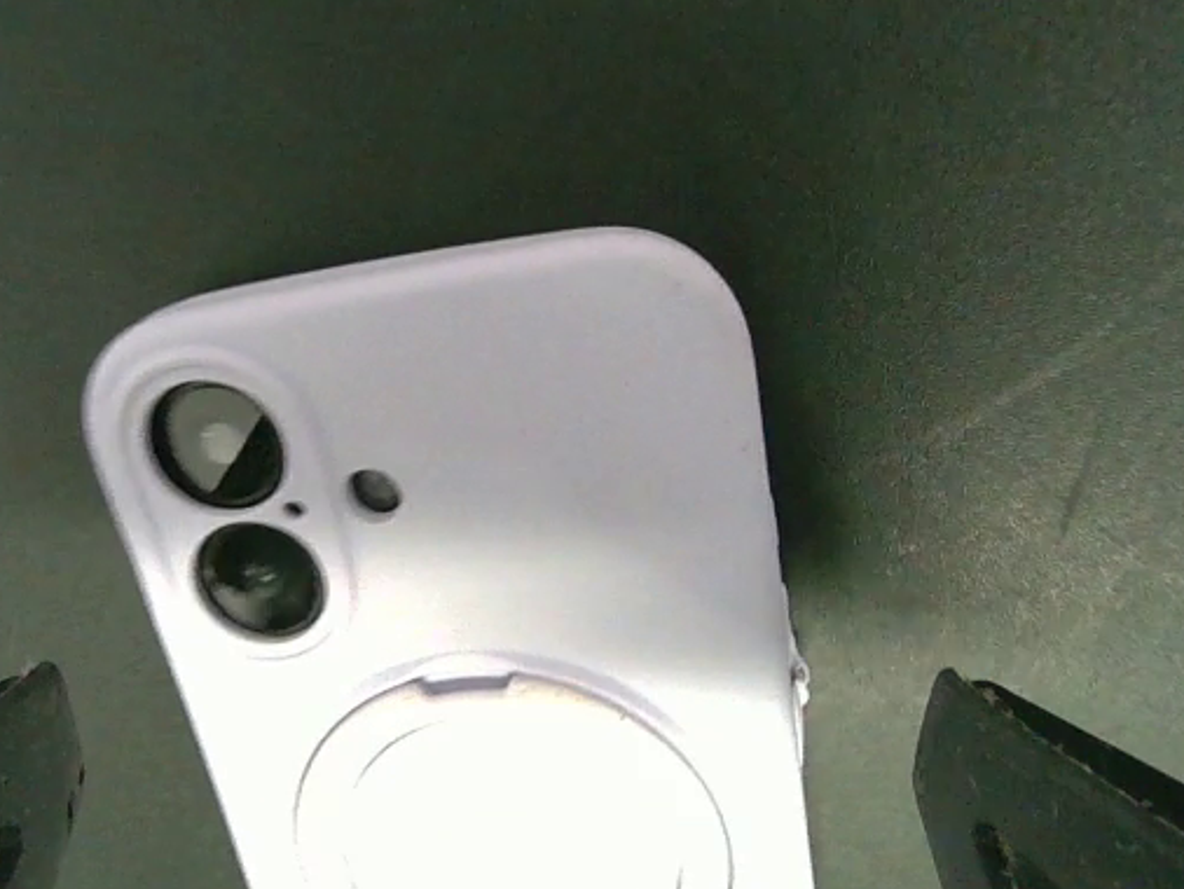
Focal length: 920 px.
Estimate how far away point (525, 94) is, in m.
0.10
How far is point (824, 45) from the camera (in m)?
0.10
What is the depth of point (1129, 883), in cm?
6.4
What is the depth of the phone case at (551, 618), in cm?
11.3
